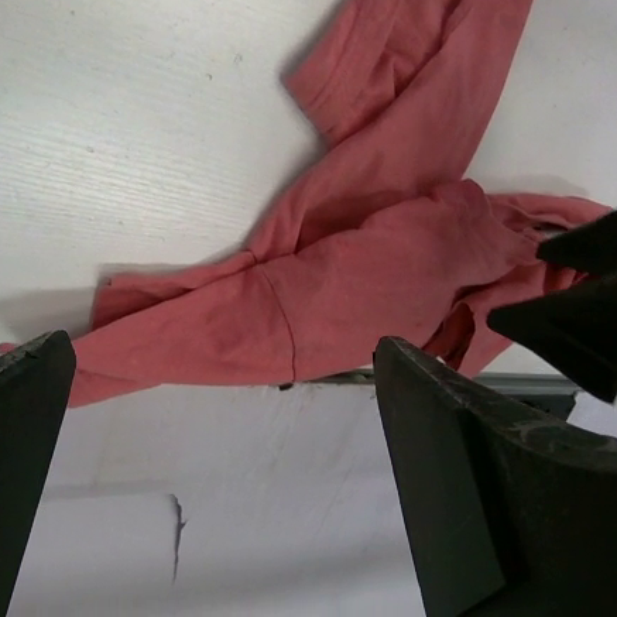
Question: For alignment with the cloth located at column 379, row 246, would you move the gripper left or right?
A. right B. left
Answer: A

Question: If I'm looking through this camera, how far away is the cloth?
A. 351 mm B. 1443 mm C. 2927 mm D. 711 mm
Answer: A

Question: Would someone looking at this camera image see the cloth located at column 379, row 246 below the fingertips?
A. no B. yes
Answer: A

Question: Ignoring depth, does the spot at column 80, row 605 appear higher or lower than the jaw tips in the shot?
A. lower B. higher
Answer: A

